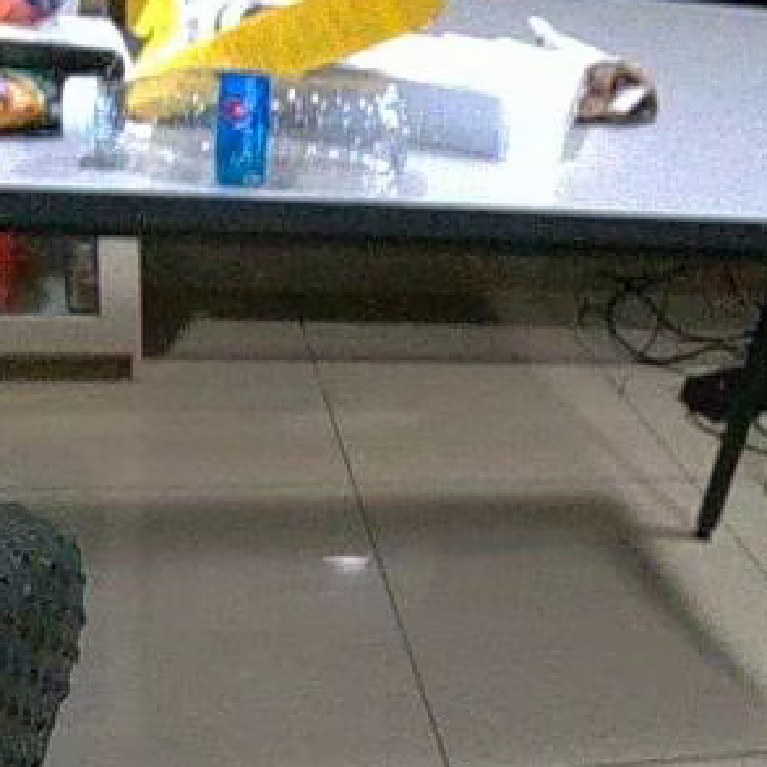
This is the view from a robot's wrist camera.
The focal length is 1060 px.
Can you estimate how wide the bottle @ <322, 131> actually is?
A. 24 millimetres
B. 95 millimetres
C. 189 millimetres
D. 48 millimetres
D
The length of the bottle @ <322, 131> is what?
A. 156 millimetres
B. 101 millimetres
A
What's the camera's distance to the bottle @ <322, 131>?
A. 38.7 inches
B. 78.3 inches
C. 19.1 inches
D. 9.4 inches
C
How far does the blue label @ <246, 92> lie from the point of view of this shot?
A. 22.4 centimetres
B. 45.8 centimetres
B
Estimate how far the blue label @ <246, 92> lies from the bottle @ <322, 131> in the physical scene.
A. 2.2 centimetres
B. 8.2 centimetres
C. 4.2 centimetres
C
